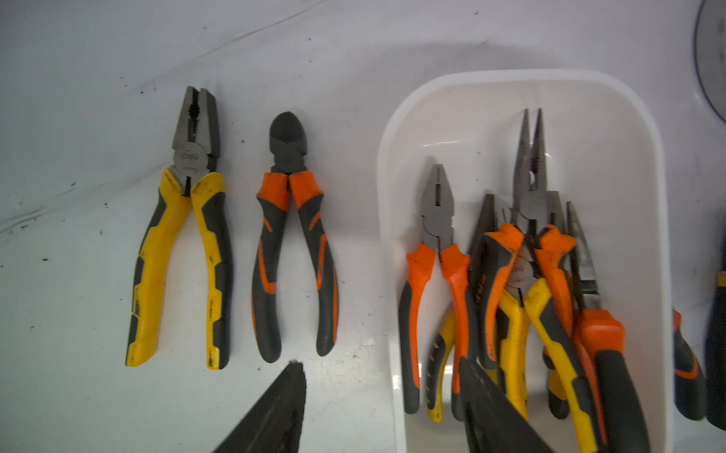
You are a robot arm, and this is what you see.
relative position of the orange-handled cutter at (x=272, y=235) wrt fingertips in gripper coords
In metres, please.
Answer: left 0.068; up 0.008; forward 0.084
